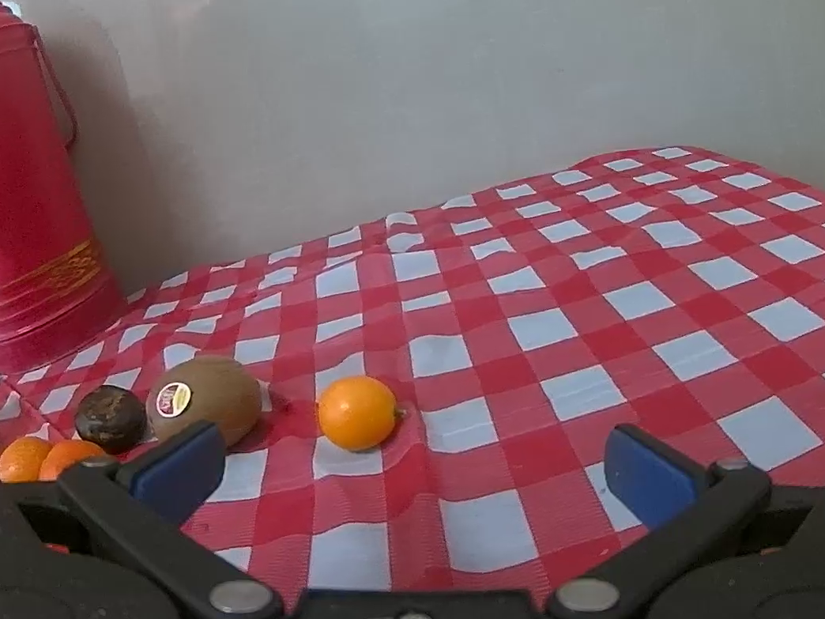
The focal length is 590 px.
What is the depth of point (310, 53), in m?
0.505
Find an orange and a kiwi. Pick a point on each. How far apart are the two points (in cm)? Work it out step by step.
Orange: at (359, 414), depth ≈ 23.5 cm
Kiwi: at (214, 389), depth ≈ 25.4 cm
Difference in the image plane ≈ 6.8 cm
Depth difference = 25.4 - 23.5 = 1.9 cm
Straight-line distance = √(difference in the image plane² + depth difference²) = √(6.8² + 1.9²) = 7.1 cm
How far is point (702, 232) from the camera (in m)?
0.352
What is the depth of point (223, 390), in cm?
25.5
